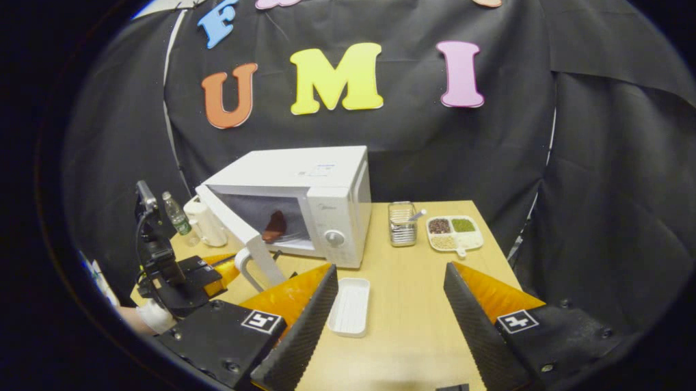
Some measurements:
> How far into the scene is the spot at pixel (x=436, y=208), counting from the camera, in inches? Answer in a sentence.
It's 29.5 in away.
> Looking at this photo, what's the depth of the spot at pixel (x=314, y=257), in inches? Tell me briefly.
Somewhere near 22.8 in.
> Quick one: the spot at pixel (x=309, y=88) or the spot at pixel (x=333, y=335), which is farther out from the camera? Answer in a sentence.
The spot at pixel (x=309, y=88) is further.
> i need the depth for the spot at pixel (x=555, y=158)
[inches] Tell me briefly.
Depth: 22.9 in.
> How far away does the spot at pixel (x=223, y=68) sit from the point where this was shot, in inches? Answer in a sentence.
Its depth is about 27.8 in.
